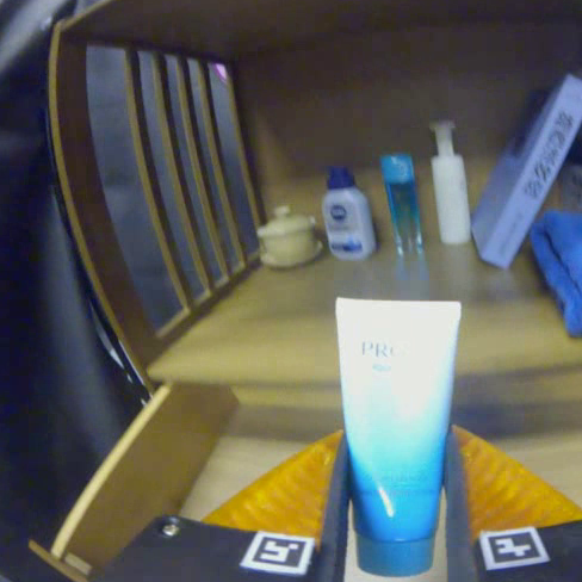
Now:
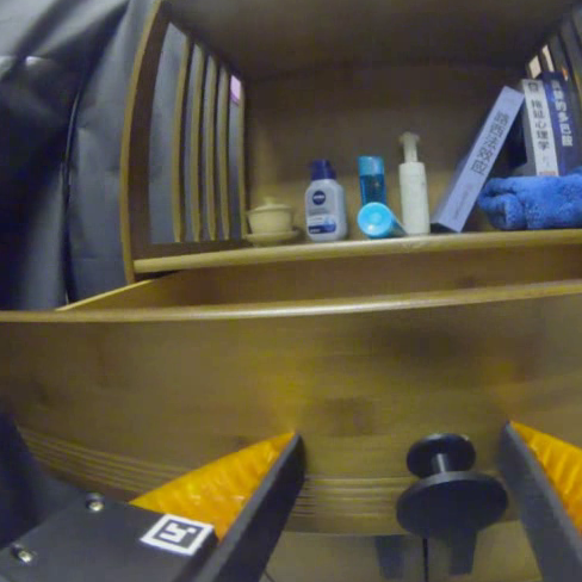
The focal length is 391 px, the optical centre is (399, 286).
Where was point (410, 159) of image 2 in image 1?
[445, 152]
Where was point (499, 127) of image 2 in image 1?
[560, 133]
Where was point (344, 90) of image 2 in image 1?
[355, 60]
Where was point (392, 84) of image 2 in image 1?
[417, 49]
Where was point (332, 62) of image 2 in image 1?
[334, 29]
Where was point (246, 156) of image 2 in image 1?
[247, 152]
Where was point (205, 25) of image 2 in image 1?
[147, 28]
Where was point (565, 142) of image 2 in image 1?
out of view
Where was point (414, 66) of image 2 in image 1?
[443, 24]
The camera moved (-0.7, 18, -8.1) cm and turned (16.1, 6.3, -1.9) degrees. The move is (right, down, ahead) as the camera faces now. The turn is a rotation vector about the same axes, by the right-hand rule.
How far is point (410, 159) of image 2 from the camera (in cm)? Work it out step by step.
Match in image 1: (445, 152)
Lens distortion: too large to triangulate
Depth by eye ≈ 59.3 cm
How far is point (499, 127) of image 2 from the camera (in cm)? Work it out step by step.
Match in image 1: (560, 133)
Lens distortion: too large to triangulate
Depth by eye ≈ 47.6 cm
